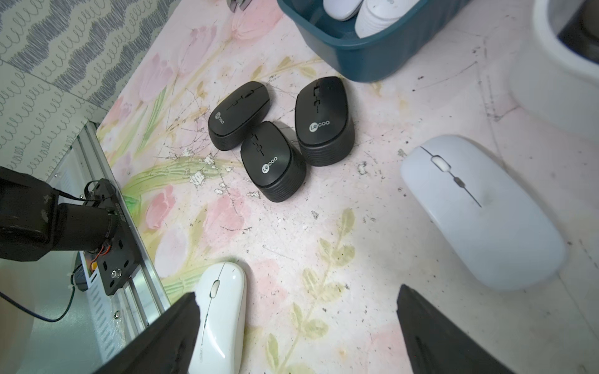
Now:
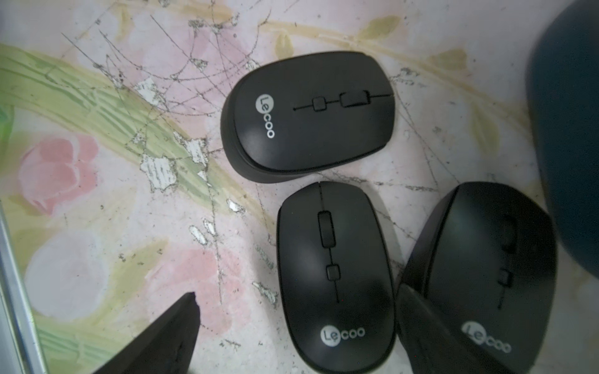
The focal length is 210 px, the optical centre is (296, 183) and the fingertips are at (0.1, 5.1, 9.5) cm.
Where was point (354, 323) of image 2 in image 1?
[272, 158]
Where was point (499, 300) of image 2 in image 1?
[316, 110]
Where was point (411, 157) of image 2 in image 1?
[286, 100]
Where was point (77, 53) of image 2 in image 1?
[159, 159]
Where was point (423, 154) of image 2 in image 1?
[290, 96]
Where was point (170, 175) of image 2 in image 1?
[201, 176]
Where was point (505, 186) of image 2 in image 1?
[318, 79]
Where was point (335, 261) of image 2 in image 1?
[259, 145]
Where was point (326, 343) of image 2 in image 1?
[264, 172]
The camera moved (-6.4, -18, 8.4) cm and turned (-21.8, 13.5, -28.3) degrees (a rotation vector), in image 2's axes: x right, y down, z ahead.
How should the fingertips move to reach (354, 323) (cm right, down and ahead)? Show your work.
Match in image 1: (272, 158)
Lens distortion: small
Corrected for the turn = (272, 158) rotated by (21.8, -13.5, 28.3) degrees = (254, 44)
Parallax in y = 44 - 323 = -279 px
Pixels from centre = 44 - 183 = -139 px
Depth = (focal length * move down - pixels from centre * move ahead) / parallax = (210 * (-18) - (-139) * 8.4) / (-279) = (-3780 - (-1167.6)) / (-279) = -2612.4 / (-279) = 9.4 cm
Right of the camera ≈ 2.6 cm
Down from the camera ≈ 5.8 cm
Offset = (right, down, depth) - fingertips = (2.6, 5.8, 9.4) - (0.1, 5.1, 9.5) = (2.5, 0.7, -0.1) cm
Between the fingers? maybe
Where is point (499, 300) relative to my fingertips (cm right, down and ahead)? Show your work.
Match in image 1: (316, 110)
Lens distortion: small
Corrected for the turn = (316, 110) rotated by (21.8, -13.5, 28.3) degrees = (328, 18)
Parallax in y = 18 - 300 = -282 px
Pixels from centre = 18 - 183 = -165 px
Depth = (focal length * move down - pixels from centre * move ahead) / parallax = (210 * (-18) - (-165) * 8.4) / (-282) = (-3780 - (-1386)) / (-282) = -2394 / (-282) = 8.5 cm
Right of the camera ≈ 8.2 cm
Down from the camera ≈ 4.4 cm
Offset = (right, down, depth) - fingertips = (8.2, 4.4, 8.5) - (0.1, 5.1, 9.5) = (8.1, -0.7, -1.0) cm
Between the fingers? no
